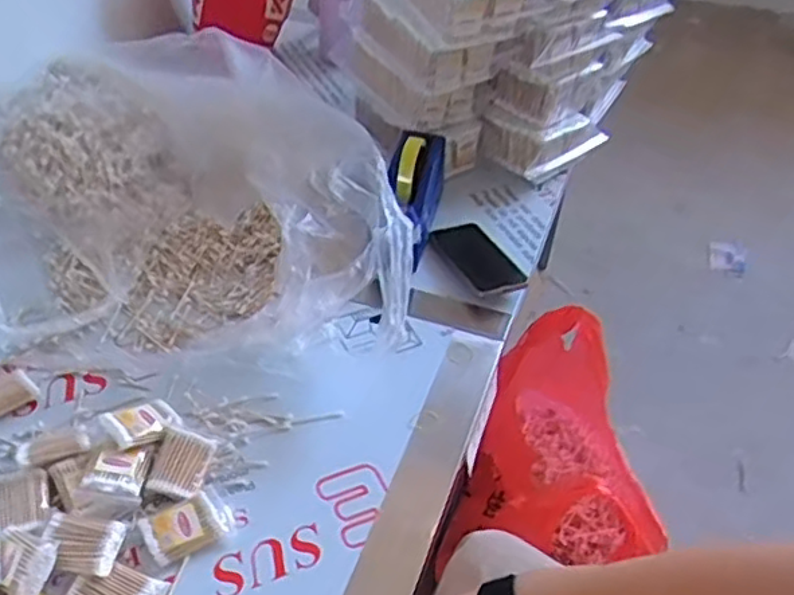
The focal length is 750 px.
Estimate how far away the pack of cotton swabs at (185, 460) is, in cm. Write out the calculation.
Opposite edges: (193, 431), (168, 498)
Real size parallel to the image plane ~ 7.5 cm
Size in pixels = sqrt((193 - 168)**2 + (498 - 431)**2) = 72 px
Distance = focal length * real size / size in pixels = 750 * 7.5 / 72 = 78.1 cm
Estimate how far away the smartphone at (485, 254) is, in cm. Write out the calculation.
Opposite edges: (446, 227), (511, 291)
Real size parallel to the image plane ~ 12.5 cm
Size in pixels = sqrt((511 - 446)**2 + (291 - 227)**2) = 91 px
Distance = focal length * real size / size in pixels = 750 * 12.5 / 91 = 103.0 cm
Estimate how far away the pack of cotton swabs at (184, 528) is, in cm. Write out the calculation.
Opposite edges: (145, 546), (228, 506)
Real size parallel to the image plane ~ 9.3 cm
Size in pixels = sqrt((228 - 145)**2 + (546 - 506)**2) = 92 px
Distance = focal length * real size / size in pixels = 750 * 9.3 / 92 = 75.8 cm
